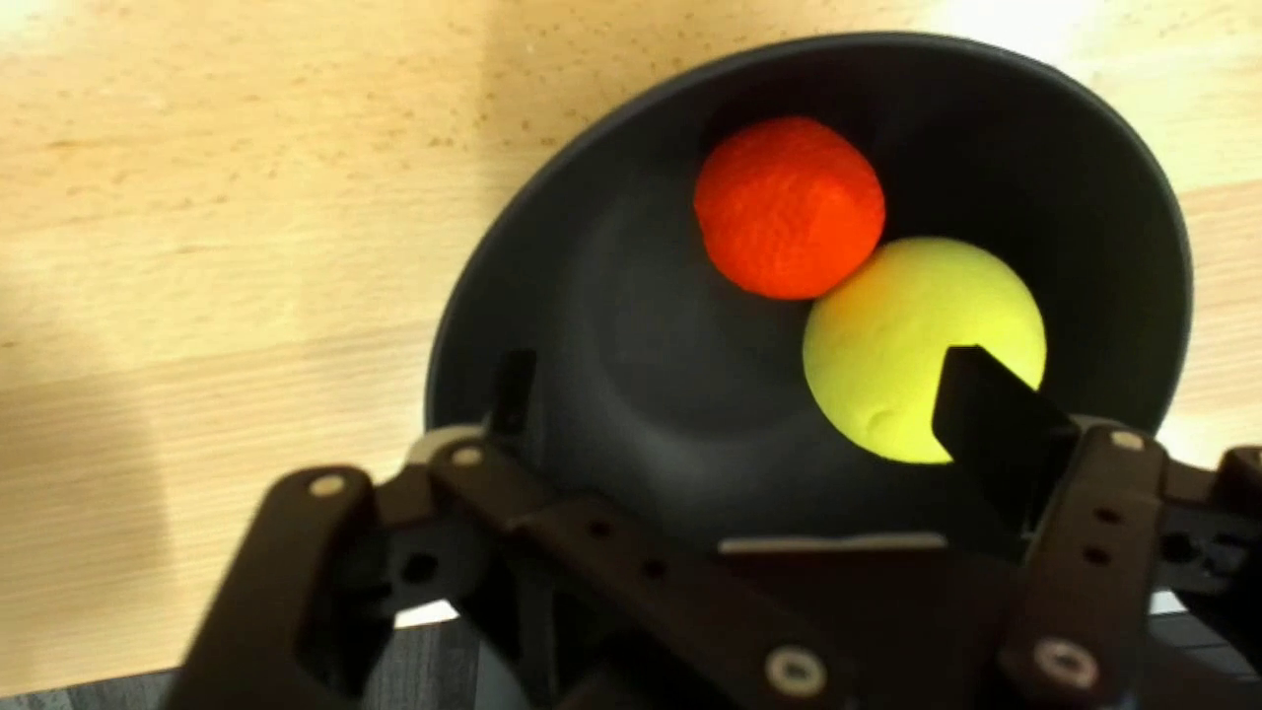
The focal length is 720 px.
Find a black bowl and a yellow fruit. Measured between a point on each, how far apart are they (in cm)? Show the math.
Black bowl: at (681, 425), depth ≈ 22.9 cm
Yellow fruit: at (935, 297), depth ≈ 17.5 cm
Offset across the image ≈ 6.8 cm
Depth offset = 22.9 - 17.5 = 5.4 cm
Total distance = √(offset across the image² + depth offset²) = √(6.8² + 5.4²) = 8.7 cm
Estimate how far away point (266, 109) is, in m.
0.18
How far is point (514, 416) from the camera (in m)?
0.13
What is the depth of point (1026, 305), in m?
0.18
